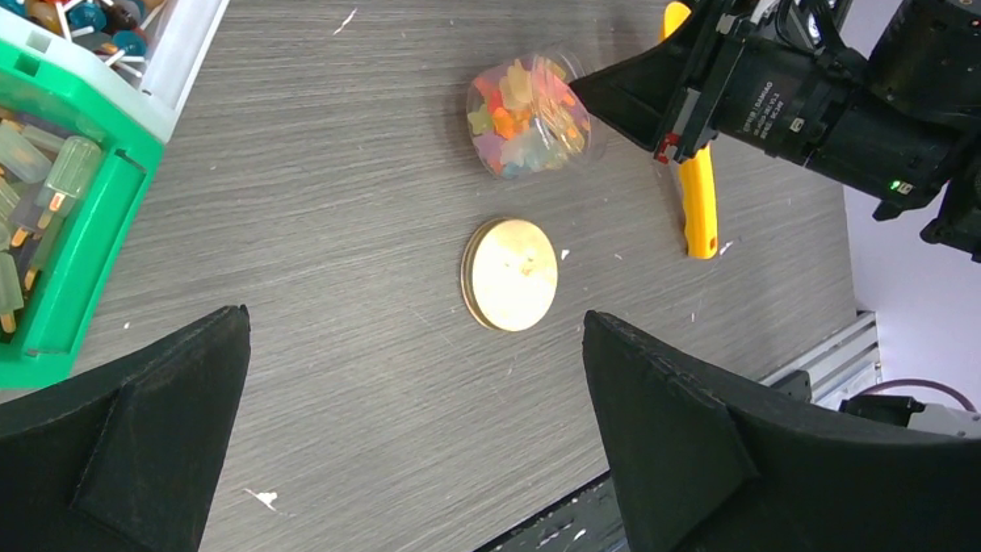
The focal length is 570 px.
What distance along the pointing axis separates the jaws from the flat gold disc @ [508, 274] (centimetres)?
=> ~16.9 cm.
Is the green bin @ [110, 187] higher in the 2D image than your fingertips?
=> Yes.
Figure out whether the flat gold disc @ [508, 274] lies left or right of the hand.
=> Right.
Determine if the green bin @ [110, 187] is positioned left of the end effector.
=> Yes.
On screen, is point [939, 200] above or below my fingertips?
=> Above.
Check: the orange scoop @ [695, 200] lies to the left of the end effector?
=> No.
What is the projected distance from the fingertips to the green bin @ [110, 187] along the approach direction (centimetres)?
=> ~10.0 cm.
